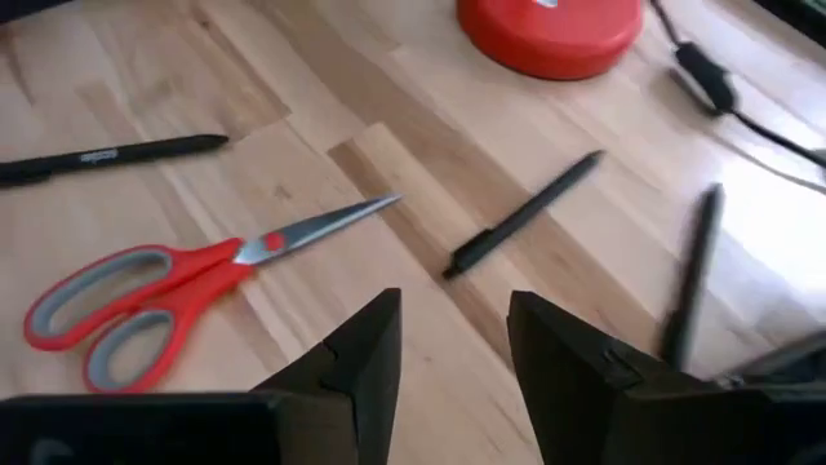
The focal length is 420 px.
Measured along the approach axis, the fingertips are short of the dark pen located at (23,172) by 14.4cm.
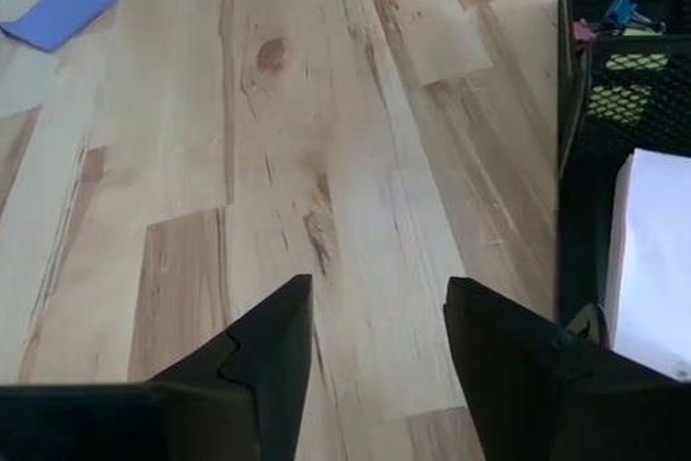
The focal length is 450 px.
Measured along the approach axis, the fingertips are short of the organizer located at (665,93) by 4.5cm.
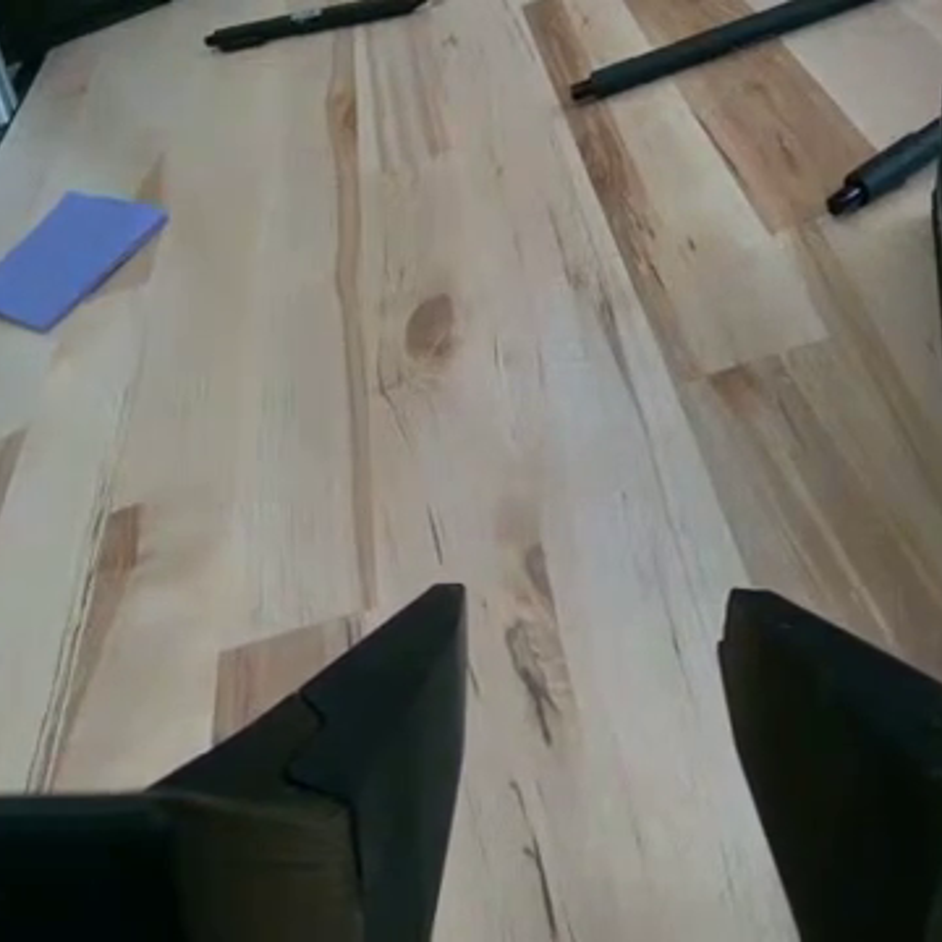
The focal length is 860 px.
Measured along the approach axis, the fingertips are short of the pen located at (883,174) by 17.4cm.
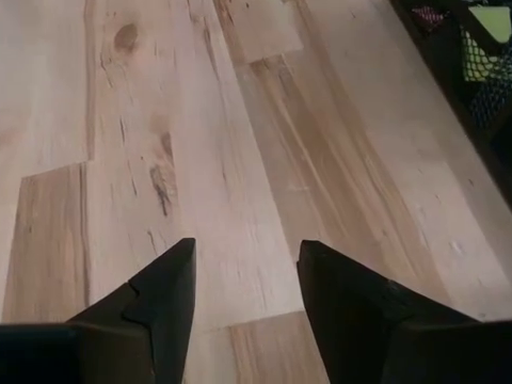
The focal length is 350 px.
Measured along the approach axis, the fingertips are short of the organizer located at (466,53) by 9.4cm.
